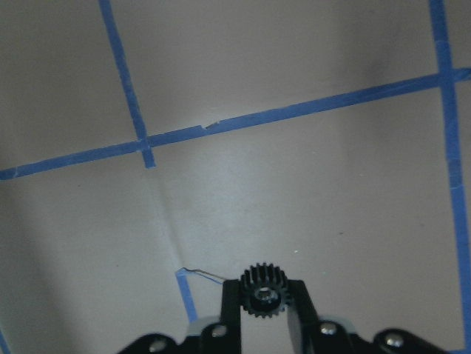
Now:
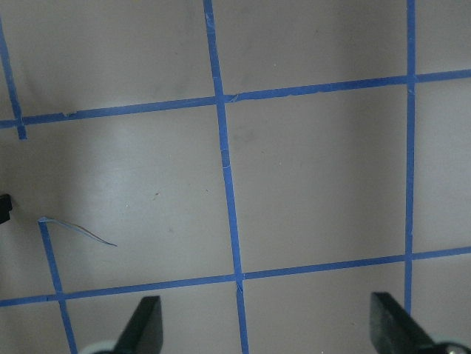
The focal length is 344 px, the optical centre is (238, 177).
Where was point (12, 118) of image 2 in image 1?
[136, 138]
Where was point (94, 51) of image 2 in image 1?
[242, 27]
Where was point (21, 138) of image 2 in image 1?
[148, 165]
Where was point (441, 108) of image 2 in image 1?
out of view
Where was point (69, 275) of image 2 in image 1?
hidden
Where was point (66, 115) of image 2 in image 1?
[205, 127]
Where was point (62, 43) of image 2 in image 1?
[195, 22]
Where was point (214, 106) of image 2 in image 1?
[437, 88]
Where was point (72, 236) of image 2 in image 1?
[219, 293]
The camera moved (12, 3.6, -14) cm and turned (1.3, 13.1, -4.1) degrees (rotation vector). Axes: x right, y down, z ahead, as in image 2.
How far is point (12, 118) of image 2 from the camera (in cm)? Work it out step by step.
Match in image 1: (136, 138)
Lens distortion: small
Corrected for the turn = (136, 138) rotated by (-1.3, -13.1, 4.1) degrees = (46, 131)
Disparity in x = 46 - 12 = 34 px
Pixels from centre = 46 - 238 = -192 px
Depth = (focal length × move right - pixels from centre × move ahead) / disparity = (344 × 12 - (-192) × (-14)) / 34 = (4128 - 2688) / 34 = 1440 / 34 = 42.4 cm
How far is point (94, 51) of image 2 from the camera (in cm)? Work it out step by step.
Match in image 1: (242, 27)
Lens distortion: small
Corrected for the turn = (242, 27) rotated by (-1.3, -13.1, 4.1) degrees = (173, 31)
Disparity in x = 173 - 94 = 79 px
Pixels from centre = 173 - 238 = -65 px
Depth = (focal length × move right - pixels from centre × move ahead) / disparity = (344 × 12 - (-65) × (-14)) / 79 = (4128 - 910) / 79 = 3218 / 79 = 40.7 cm
